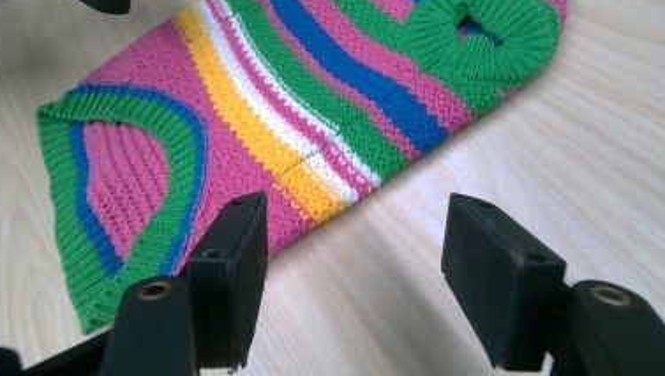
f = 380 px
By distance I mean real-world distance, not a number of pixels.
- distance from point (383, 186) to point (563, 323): 96 mm
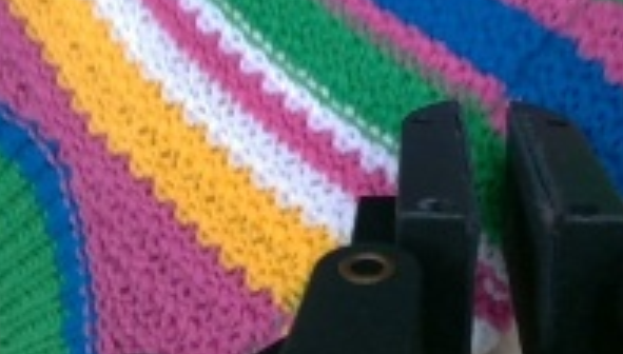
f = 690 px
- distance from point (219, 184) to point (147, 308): 20 mm
